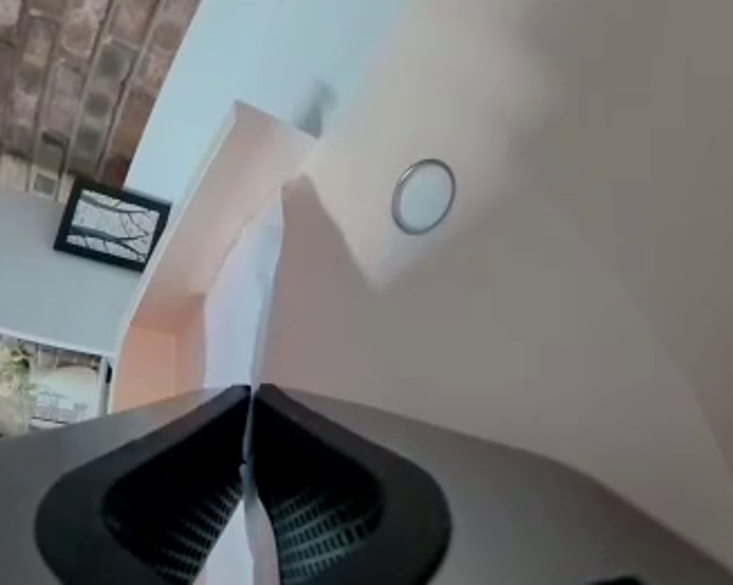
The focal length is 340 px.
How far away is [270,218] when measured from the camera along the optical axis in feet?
0.668

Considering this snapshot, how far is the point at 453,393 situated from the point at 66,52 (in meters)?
0.566

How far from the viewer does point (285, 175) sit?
0.632 ft

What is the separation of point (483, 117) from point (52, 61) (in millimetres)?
544

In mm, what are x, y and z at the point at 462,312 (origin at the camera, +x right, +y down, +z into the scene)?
(30, 7, 111)

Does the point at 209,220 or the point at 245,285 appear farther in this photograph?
the point at 245,285

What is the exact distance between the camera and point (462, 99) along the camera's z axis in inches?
4.73

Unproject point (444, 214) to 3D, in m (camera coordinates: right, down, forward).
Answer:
(0.028, -0.027, 0.121)

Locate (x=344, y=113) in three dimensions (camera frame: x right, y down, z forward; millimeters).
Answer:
(-8, -99, 175)

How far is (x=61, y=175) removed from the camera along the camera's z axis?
0.400 metres

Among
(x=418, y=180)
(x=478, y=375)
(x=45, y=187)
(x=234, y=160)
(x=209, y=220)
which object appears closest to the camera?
(x=478, y=375)

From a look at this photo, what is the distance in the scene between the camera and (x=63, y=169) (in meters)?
0.394

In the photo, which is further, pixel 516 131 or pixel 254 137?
pixel 254 137

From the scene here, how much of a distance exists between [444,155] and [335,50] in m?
0.138

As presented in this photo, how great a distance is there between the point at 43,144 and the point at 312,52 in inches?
19.29

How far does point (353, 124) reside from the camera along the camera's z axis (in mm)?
167

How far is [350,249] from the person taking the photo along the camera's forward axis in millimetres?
153

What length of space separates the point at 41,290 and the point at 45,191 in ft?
0.852

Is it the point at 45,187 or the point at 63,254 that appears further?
the point at 45,187

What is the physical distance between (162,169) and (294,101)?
0.991 ft

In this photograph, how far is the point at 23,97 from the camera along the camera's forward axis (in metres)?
0.274

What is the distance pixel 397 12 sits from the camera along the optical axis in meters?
0.154

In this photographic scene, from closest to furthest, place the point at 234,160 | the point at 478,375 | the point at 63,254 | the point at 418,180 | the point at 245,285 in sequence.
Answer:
the point at 478,375
the point at 418,180
the point at 234,160
the point at 245,285
the point at 63,254
